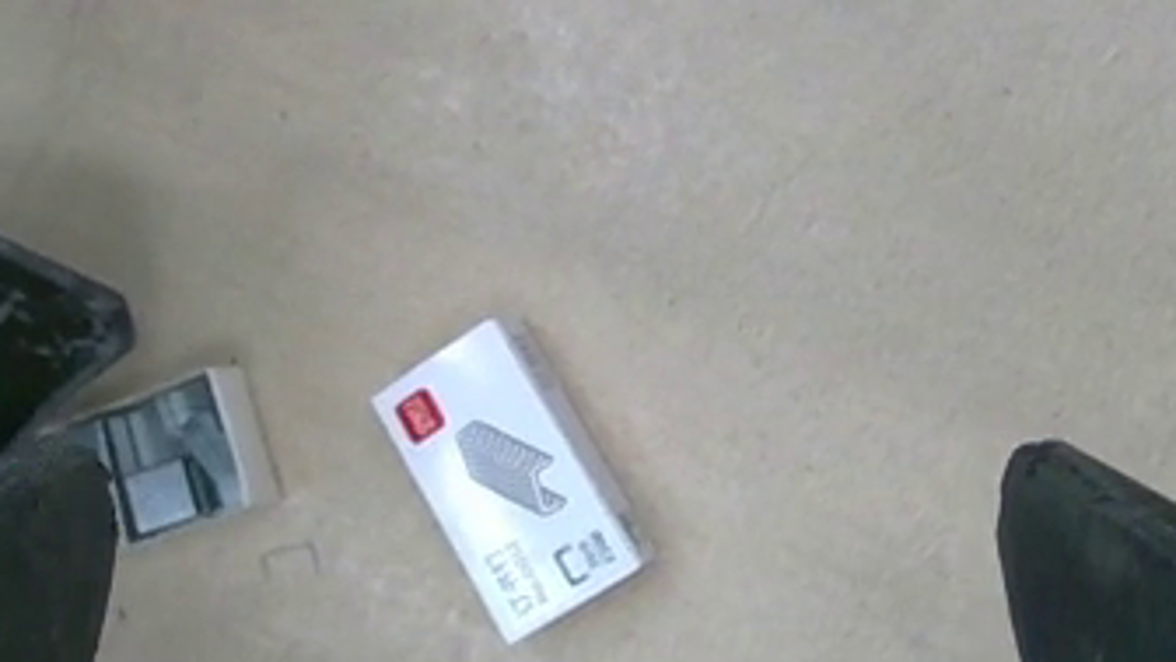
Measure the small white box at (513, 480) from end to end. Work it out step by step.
Real size: about 5.4 cm
Edge pixels: (440, 350), (583, 603)
Size in the image = sqrt((583 - 440)^2 + (603 - 350)^2) = 291 px
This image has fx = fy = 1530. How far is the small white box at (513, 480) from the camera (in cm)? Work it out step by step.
Distance = focal length * real size / size in the image = 1530 * 5.4 / 291 = 28.4 cm
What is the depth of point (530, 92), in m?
0.300
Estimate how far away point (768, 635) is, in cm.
28.5
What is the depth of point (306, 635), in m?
0.316
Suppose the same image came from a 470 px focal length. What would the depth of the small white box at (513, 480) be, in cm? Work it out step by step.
Distance = focal length * real size / size in the image = 470 * 5.4 / 291 = 8.7 cm
